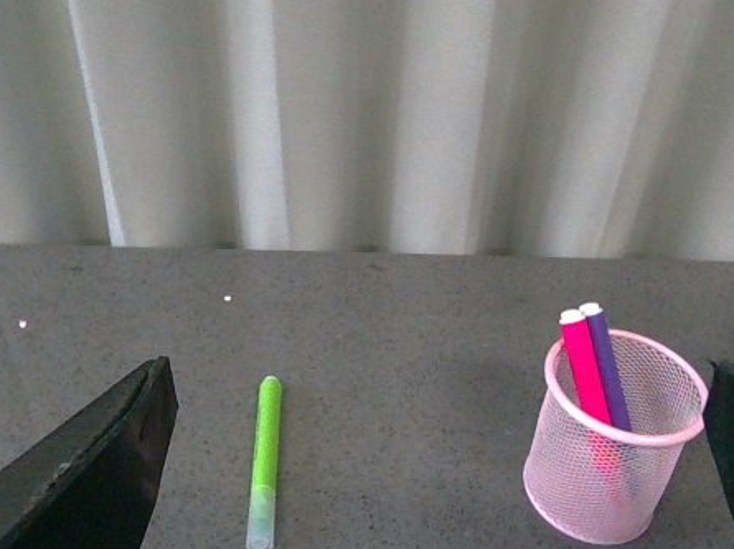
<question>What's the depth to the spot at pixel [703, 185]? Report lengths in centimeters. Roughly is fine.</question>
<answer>Approximately 65 cm</answer>
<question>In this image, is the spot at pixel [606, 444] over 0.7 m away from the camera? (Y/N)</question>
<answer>N</answer>
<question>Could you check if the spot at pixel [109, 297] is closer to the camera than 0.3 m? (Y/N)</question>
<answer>N</answer>
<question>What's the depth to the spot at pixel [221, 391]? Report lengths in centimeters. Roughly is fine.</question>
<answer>Approximately 49 cm</answer>
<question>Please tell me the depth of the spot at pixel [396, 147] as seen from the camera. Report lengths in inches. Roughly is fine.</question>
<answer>Approximately 24 in</answer>
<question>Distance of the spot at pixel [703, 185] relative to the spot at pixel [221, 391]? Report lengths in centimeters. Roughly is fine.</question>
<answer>Approximately 50 cm</answer>
